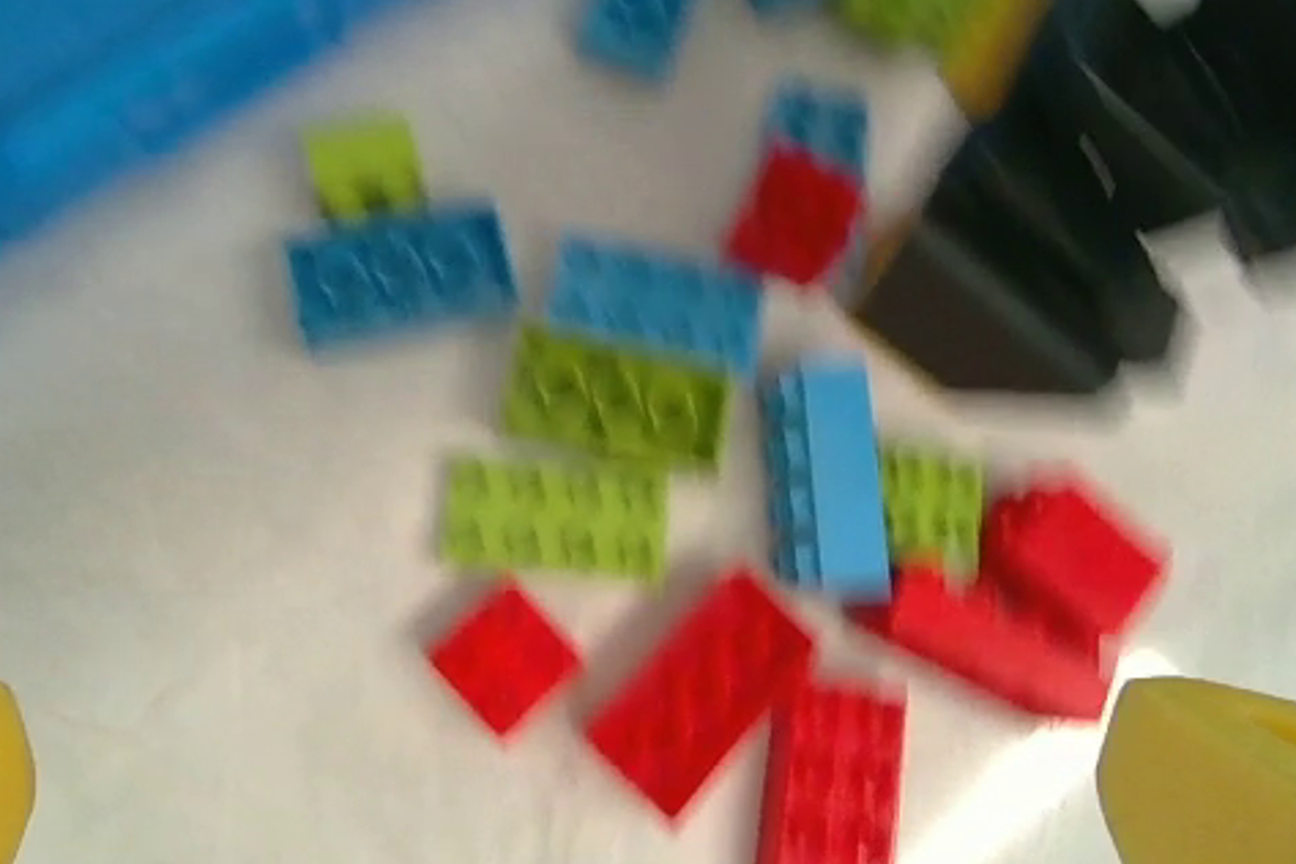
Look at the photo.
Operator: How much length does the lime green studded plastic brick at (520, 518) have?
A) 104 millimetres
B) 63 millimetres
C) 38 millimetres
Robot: B
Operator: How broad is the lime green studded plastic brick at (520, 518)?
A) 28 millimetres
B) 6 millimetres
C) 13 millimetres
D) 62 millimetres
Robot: A
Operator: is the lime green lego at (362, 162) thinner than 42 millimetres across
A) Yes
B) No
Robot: A
